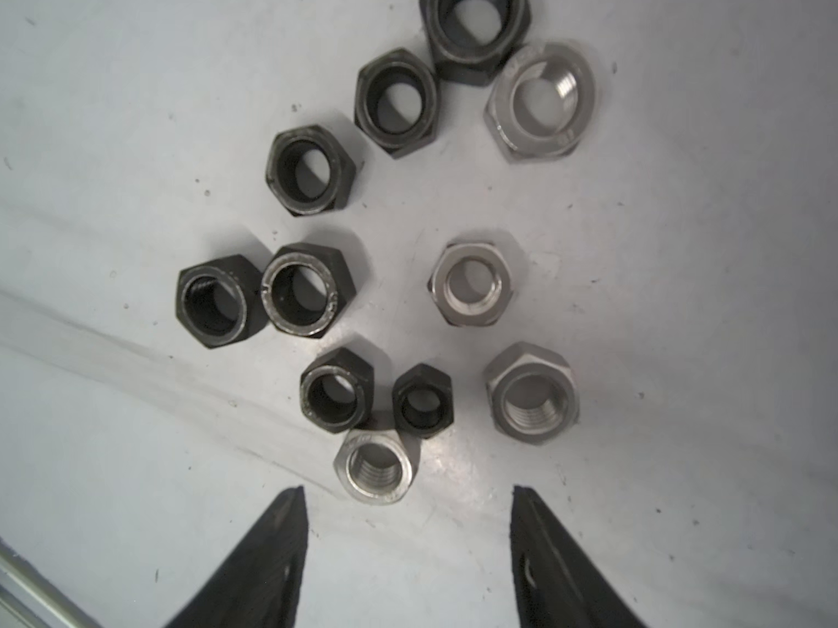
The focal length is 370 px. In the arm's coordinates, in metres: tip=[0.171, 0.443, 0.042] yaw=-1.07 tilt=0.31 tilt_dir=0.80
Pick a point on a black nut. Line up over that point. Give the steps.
Black nut: pixel (467, 62)
Going straight down, the gripper lands at: (417, 474)
Gap right in the picture ≈ 0.011 m
Gap up in the picture ≈ 0.101 m
Picture right, in the arm's axes = (cos(yaw), sin(yaw)) = (cos(-1.07), sin(-1.07)) = (0.480, -0.877)
Picture up, in the arm's axes = (-sin(yaw), cos(yaw)) = (0.877, 0.480)
Move = gap right × picture right + gap up × picture up = 0.011 × (0.480, -0.877) + 0.101 × (0.877, 0.480) = (0.094, 0.039) m
Target = tip + move = (0.171, 0.443) + (0.094, 0.039) = (0.265, 0.482) m
Distance to move = √(0.094² + 0.039²) = 0.102 m
Already lined up (within 0.02 m)? 0.102 ≥ 0.02, so no
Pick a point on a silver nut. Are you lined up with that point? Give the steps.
Silver nut: pixel (533, 397)
Going straight down, the gripper lands at: (417, 474)
Gap right in the picture ≈ 0.033 m
Gap up in the picture ≈ 0.019 m
Picture right, in the arm's axes = (cos(yaw), sin(yaw)) = (cos(-1.07), sin(-1.07)) = (0.480, -0.877)
Picture up, in the arm's axes = (-sin(yaw), cos(yaw)) = (0.877, 0.480)
Move = gap right × picture right + gap up × picture up = 0.033 × (0.480, -0.877) + 0.019 × (0.877, 0.480) = (0.033, -0.020) m
Target = tip + move = (0.171, 0.443) + (0.033, -0.020) = (0.204, 0.423) m
Distance to move = √(0.033² + (-0.020)²) = 0.039 m
Lined up (within 0.02 m)? 0.039 ≥ 0.02, so no
